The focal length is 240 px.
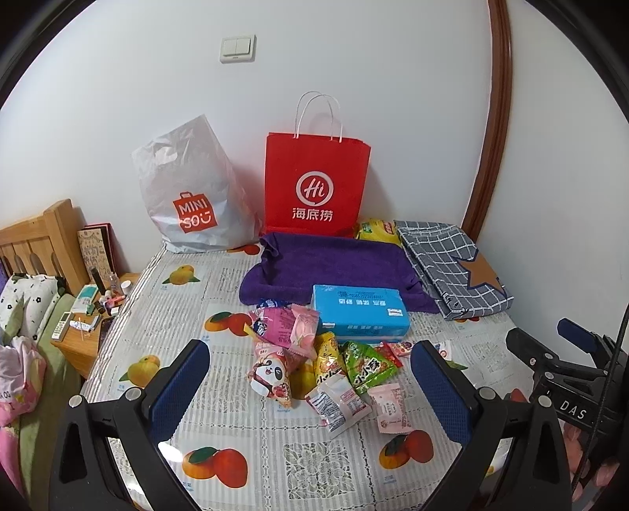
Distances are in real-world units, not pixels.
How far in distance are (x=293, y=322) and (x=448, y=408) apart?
0.925ft

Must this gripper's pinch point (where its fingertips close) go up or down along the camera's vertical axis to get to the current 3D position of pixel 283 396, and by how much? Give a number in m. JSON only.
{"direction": "down", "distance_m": 0.116}

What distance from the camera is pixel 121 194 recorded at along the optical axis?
1.856 feet

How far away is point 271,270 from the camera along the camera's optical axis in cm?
50.4

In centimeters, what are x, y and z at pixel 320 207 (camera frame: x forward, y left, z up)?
(55.6, -2.5, 15.5)

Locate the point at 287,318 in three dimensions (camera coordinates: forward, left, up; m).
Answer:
(0.341, 0.033, -0.065)

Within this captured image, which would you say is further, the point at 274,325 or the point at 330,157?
the point at 330,157

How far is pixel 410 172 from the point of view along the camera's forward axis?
25.12 inches

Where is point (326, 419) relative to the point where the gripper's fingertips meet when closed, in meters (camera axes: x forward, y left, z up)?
(0.135, -0.021, -0.151)

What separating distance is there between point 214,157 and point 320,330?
38.5cm

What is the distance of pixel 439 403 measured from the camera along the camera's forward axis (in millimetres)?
75

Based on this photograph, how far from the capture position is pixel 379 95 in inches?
19.58

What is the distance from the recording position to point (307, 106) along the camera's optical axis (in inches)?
20.08

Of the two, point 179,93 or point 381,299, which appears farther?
point 179,93

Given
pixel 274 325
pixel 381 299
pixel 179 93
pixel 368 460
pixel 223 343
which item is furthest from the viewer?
pixel 179 93

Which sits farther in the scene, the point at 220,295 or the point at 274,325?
the point at 220,295

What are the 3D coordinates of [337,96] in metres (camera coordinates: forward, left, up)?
(0.497, -0.071, 0.455)

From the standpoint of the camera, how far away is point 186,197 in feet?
1.495

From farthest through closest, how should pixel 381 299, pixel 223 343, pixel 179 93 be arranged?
pixel 179 93 > pixel 381 299 > pixel 223 343

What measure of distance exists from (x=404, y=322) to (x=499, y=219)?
593 millimetres

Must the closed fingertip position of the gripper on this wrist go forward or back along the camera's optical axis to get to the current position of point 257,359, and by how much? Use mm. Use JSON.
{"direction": "forward", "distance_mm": 173}

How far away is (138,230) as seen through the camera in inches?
25.49

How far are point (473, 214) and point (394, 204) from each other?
313 millimetres

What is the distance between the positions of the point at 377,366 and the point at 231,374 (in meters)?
0.206

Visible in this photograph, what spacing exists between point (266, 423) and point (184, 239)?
0.445 m

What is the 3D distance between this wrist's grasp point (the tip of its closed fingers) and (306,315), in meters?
0.195

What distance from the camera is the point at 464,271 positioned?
56.0cm
